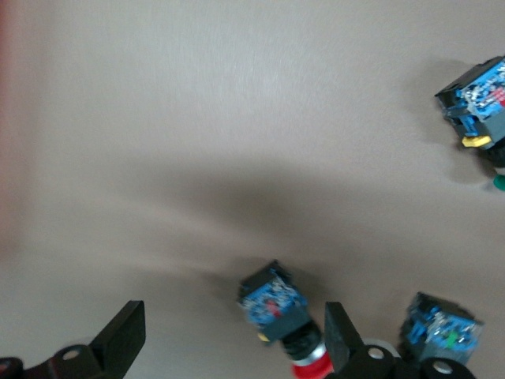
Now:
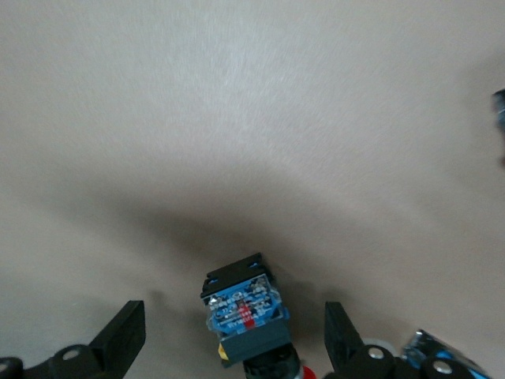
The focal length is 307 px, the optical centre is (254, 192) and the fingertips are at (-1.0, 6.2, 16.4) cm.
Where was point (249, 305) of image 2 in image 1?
[273, 302]
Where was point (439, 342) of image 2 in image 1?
[436, 300]
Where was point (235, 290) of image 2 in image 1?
[260, 292]
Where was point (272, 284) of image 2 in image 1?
[287, 283]
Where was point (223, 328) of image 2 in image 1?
[259, 320]
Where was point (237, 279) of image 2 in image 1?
[260, 283]
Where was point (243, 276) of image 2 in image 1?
[264, 280]
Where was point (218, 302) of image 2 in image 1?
[250, 302]
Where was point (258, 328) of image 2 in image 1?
[284, 316]
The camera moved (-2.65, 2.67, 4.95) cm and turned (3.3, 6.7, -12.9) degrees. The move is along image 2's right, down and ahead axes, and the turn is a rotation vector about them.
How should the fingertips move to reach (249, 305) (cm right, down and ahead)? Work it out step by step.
Same point in image 1: (273, 302)
Lens distortion: small
Without the rotation = (273, 302) rotated by (-3.3, -6.7, 12.9) degrees = (210, 320)
Parallax in x = 210 - 249 = -39 px
Pixels from centre = 210 - 254 = -44 px
Depth = (focal length * move right - pixels from centre * move ahead) / parallax = (307 * (-2.65) - (-44) * 4.95) / (-39) = (-813.55 - (-217.8)) / (-39) = -595.75 / (-39) = 15.3 cm
Right of the camera = (x - centre x) * depth / focal length = (249 - 254) * 15.3 / 307 = -0.2 cm
Down from the camera = (y - centre y) * depth / focal length = (305 - 192) * 15.3 / 307 = 5.6 cm
Offset = (right, down, depth) - fingertips = (-0.2, 5.6, 15.3) - (-1.0, 6.2, 16.4) = (0.8, -0.6, -1.1) cm
If I closed now, would that point be between the fingertips? yes
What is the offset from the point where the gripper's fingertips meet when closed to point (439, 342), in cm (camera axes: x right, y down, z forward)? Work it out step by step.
Same point in image 1: (436, 300)
Lens distortion: small
Without the rotation = (436, 300) rotated by (-3.3, -6.7, 12.9) degrees = (365, 347)
Parallax in x = 365 - 439 = -74 px
Pixels from centre = 365 - 254 = 111 px
Depth = (focal length * move right - pixels from centre * move ahead) / parallax = (307 * (-2.65) - 111 * 4.95) / (-74) = (-813.55 - 549.45) / (-74) = -1363 / (-74) = 18.4 cm
Right of the camera ~ 11.2 cm
Down from the camera ~ 9.1 cm
Offset = (right, down, depth) - fingertips = (11.2, 9.1, 18.4) - (-1.0, 6.2, 16.4) = (12.2, 2.9, 2.0) cm
If I closed now, would that point be between the fingertips? no
